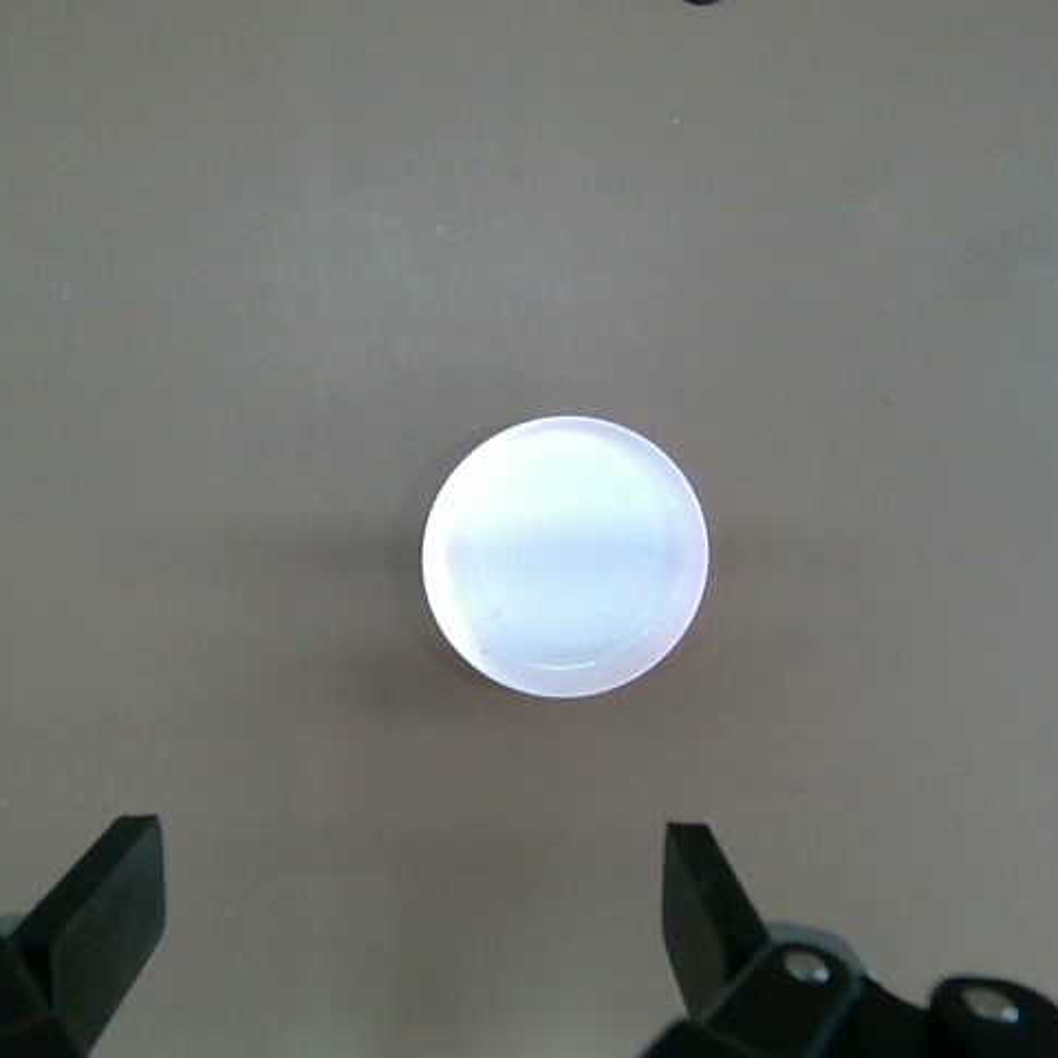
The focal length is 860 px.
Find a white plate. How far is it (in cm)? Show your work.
Pixel: (567, 552)
Edges: (465, 657), (666, 456)
Apparent size = sqrt((666 - 465)^2 + (657 - 456)^2) = 284 px
Physical size: about 18.5 cm
Depth = focal length * physical size / apparent size = 860 * 18.5 / 284 = 56.0 cm
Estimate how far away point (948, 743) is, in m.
0.596
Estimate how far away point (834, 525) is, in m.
0.570
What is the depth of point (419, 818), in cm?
59.8
